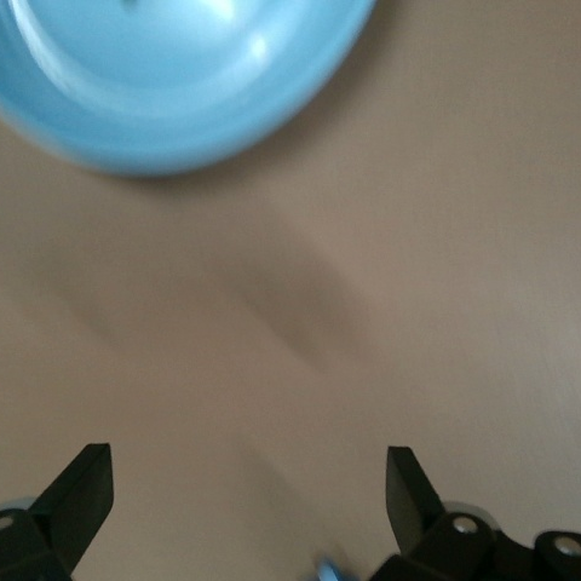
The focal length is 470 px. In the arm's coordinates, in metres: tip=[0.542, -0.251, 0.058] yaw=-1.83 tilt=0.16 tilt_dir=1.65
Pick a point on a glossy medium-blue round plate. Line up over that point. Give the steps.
Glossy medium-blue round plate: at (151, 87)
Spot straight below the gripper: (278, 404)
Offset right in the image ≈ -0.049 m
Offset up in the image ≈ 0.146 m
Image right, in the arm's axes = (cos(yaw), sin(yaw)) = (cos(-1.83), sin(-1.83)) = (-0.256, -0.967)
Image up, in the arm's axes = (-sin(yaw), cos(yaw)) = (0.967, -0.256)
Move = offset right × image right + offset up × image up = -0.049 × (-0.256, -0.967) + 0.146 × (0.967, -0.256) = (0.154, 0.010) m
Goal = tip + move = (0.542, -0.251) + (0.154, 0.010) = (0.696, -0.241) m
Length of the move = √(0.154² + 0.010²) = 0.154 m
Lined up before moving (within 0.02 m)? 0.154 ≥ 0.02, so no
